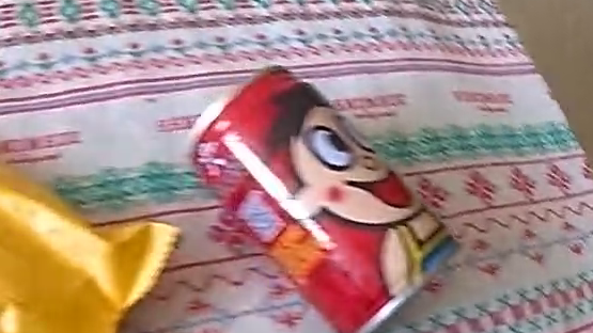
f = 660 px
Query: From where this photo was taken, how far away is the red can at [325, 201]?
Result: From where the picture was taken, the red can at [325, 201] is about 19.5 cm away.
